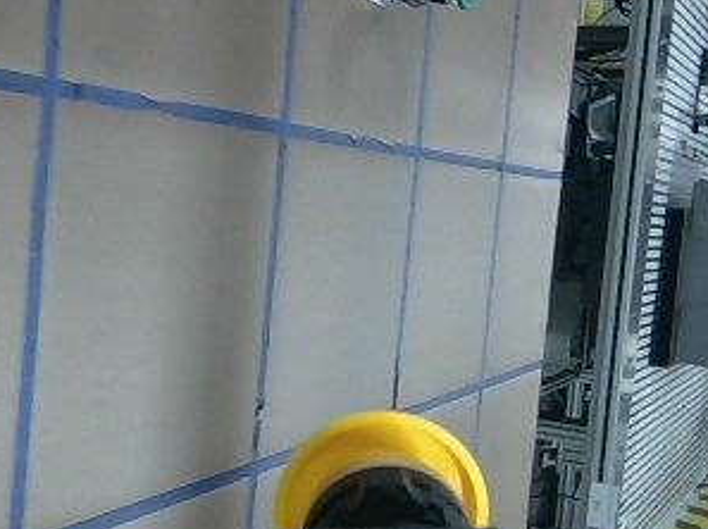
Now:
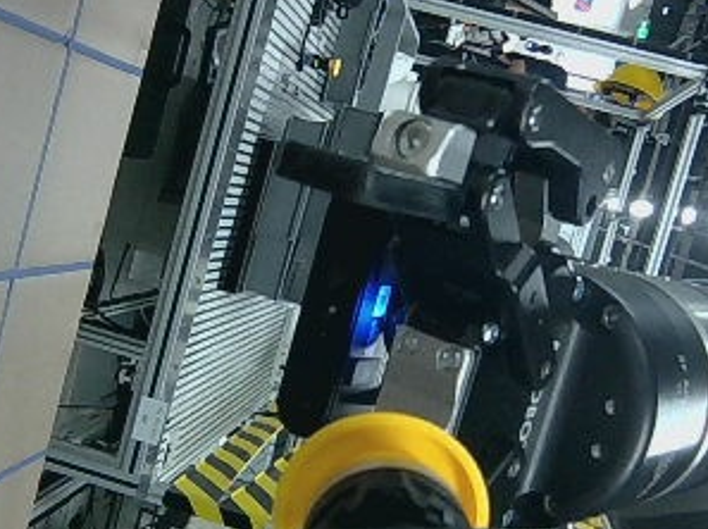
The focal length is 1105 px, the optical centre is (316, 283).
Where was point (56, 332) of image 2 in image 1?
[519, 433]
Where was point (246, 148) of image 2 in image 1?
[658, 221]
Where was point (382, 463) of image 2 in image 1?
moved
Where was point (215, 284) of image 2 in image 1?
[647, 361]
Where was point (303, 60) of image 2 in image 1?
[698, 122]
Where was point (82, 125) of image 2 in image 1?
[519, 237]
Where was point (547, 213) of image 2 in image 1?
moved
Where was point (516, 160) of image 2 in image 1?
moved
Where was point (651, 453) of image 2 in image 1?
out of view
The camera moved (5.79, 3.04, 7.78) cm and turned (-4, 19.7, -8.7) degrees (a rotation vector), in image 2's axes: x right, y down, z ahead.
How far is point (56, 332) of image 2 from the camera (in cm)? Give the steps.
Match in image 1: (519, 433)
Lens distortion: small
Without the rotation = (519, 433) rotated by (4, -19.7, 8.7) degrees = (117, 354)
Parallax in x = 117 - 56 = 61 px
Pixels from centre = 117 - 316 = -199 px
Depth = (focal length · move right - pixels from centre · move ahead) / parallax = (1105 · 5.79 - (-199) · 7.78) / 61 = (6397.95 - (-1548.22)) / 61 = 7946.17 / 61 = 130.3 cm
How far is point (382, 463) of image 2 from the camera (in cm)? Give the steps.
Match in image 1: it moved, so can't triangulate
Depth ≈ 18.1 cm
